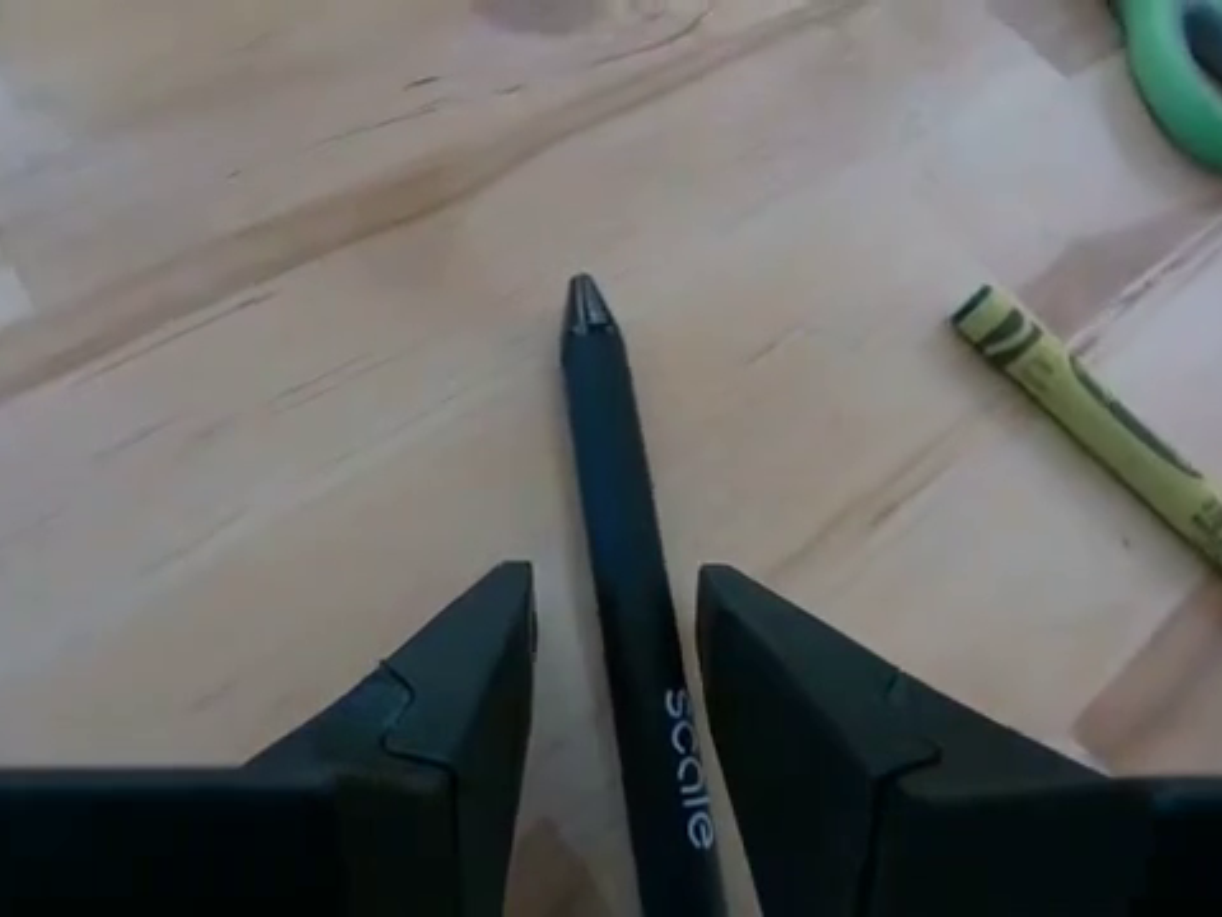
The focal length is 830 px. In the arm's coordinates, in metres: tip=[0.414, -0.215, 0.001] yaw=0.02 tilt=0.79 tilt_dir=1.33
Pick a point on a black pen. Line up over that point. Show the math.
Black pen: pixel (630, 612)
Where the gripper would land: (620, 610)
Error right in the image: about 0.002 m
Error up in the image: about 0.000 m
Image right, in the arm's axes = (cos(yaw), sin(yaw)) = (cos(0.02), sin(0.02)) = (1.000, 0.020)
Image up, in the arm's axes = (-sin(yaw), cos(yaw)) = (-0.020, 1.000)
Move = error right * image right + error up * image up = 0.002 * (1.000, 0.020) + 0.000 * (-0.020, 1.000) = (0.002, 0.000) m
Goal = tip + move = (0.414, -0.215) + (0.002, 0.000) = (0.416, -0.215) m
Length of the move = sqrt(0.002^2 + 0.000^2) = 0.002 m
Lined up already (within 0.02 m)? 0.002 < 0.02, so yes
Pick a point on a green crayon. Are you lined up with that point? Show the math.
Green crayon: pixel (1139, 472)
Where the gripper would land: (620, 610)
Error right in the image: about 0.095 m
Error up in the image: about 0.029 m
Image right, in the arm's axes = (cos(yaw), sin(yaw)) = (cos(0.02), sin(0.02)) = (1.000, 0.020)
Image up, in the arm's axes = (-sin(yaw), cos(yaw)) = (-0.020, 1.000)
Move = error right * image right + error up * image up = 0.095 * (1.000, 0.020) + 0.029 * (-0.020, 1.000) = (0.094, 0.031) m
Goal = tip + move = (0.414, -0.215) + (0.094, 0.031) = (0.508, -0.184) m
Length of the move = sqrt(0.094^2 + 0.031^2) = 0.099 m
Lined up (within 0.02 m)? 0.099 >= 0.02, so no
